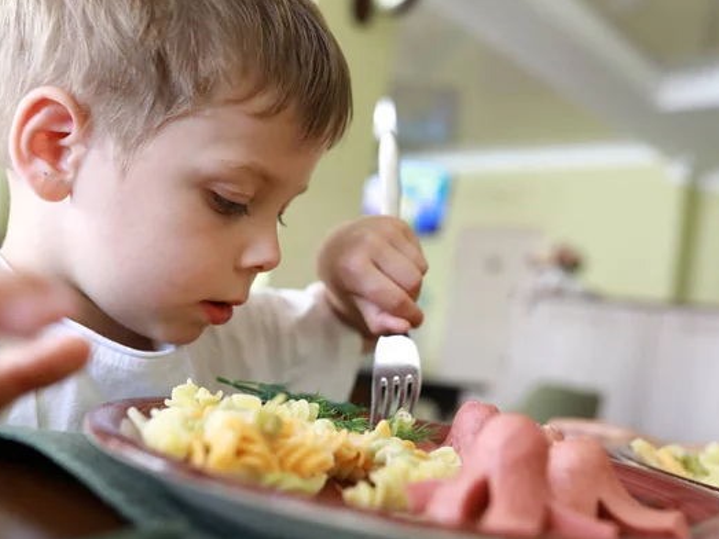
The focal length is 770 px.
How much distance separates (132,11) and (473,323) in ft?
23.6

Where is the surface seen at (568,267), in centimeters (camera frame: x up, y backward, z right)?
(1, -515, 140)

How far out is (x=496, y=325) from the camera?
293 inches

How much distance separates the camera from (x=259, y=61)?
574mm

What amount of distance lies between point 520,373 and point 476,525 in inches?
200

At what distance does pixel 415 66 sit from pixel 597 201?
101 inches

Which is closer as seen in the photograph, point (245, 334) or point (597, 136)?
point (245, 334)

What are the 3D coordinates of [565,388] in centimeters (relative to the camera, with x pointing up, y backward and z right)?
(-40, -261, 70)

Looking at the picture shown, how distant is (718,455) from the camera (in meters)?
0.63

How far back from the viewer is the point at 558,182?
6884 mm

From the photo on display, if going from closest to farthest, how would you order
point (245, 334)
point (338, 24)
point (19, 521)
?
point (19, 521) < point (245, 334) < point (338, 24)

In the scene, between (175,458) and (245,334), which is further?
(245,334)

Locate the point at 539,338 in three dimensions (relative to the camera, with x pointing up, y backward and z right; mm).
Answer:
(-467, -5161, 1211)

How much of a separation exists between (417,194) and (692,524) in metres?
6.65

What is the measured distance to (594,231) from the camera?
22.1ft

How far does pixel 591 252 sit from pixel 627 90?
2277mm

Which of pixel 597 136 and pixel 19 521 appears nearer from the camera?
pixel 19 521

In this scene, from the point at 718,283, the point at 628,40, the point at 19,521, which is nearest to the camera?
the point at 19,521

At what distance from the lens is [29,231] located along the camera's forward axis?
61cm

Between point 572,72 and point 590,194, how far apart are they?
2.51m

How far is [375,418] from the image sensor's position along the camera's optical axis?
57cm

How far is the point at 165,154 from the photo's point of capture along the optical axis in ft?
1.80

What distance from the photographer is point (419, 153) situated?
727 centimetres
